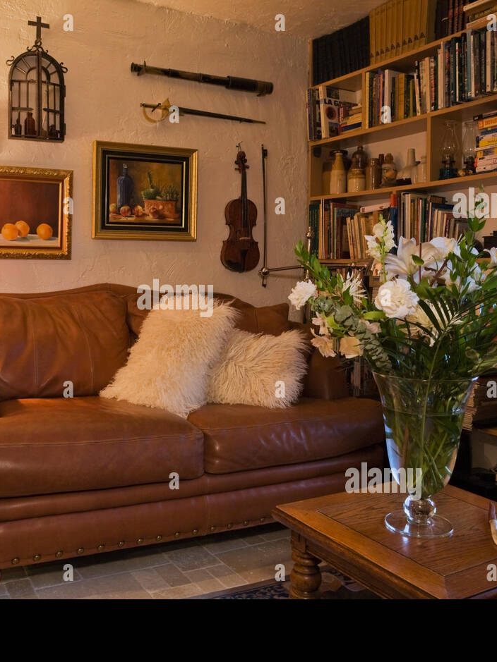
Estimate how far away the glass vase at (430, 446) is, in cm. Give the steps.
Edge pixels: (424, 380), (415, 537)
Physical span ≈ 38.1 cm
Span in the image = √((424 - 415)² + (537 - 380)²) = 157 px
Focal length ≈ 640 px
Depth = focal length × physical span / span in the image = 640 × 38.1 / 157 = 155.3 cm
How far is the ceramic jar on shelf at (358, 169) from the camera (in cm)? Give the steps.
Edge pixels: (357, 146), (356, 192)
Physical span ≈ 27.2 cm
Span in the image = √((357 - 356)² + (192 - 146)²) = 46 px
Depth = focal length × physical span / span in the image = 640 × 27.2 / 46 = 378.4 cm
